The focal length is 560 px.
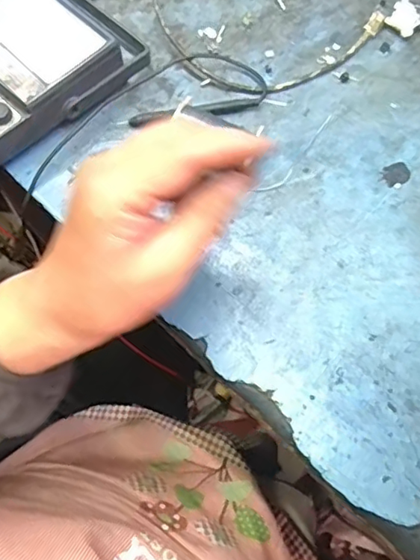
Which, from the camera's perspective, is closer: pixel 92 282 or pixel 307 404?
pixel 92 282

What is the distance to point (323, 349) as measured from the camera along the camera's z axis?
356 mm

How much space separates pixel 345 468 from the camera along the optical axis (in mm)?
329

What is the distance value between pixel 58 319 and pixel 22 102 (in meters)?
0.182

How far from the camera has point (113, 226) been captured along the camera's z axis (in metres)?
0.258

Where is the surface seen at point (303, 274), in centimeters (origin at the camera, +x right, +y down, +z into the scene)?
(6.2, -0.4, 37.5)

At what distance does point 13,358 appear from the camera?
30.0 centimetres

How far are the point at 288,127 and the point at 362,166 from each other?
0.063 metres

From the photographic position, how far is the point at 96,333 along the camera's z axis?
29.8 cm

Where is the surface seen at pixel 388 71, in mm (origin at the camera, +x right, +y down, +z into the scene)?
(141, -166, 435)

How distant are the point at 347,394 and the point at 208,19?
0.328 metres

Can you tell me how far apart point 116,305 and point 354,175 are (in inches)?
8.39

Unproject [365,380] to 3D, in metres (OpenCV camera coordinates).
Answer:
(0.094, 0.060, 0.349)

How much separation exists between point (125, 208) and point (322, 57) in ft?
0.890

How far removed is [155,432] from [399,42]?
14.59 inches

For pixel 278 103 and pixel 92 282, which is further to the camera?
pixel 278 103

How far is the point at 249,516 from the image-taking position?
38.6cm

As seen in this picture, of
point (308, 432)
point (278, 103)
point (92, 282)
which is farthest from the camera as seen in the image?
point (278, 103)

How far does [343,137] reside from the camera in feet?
1.362

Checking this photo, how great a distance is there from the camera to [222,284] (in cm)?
37.5

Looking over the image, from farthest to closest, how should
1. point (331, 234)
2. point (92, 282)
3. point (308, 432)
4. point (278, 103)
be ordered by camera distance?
1. point (278, 103)
2. point (331, 234)
3. point (308, 432)
4. point (92, 282)

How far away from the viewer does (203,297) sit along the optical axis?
37.2cm

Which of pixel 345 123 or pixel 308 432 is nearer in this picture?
pixel 308 432
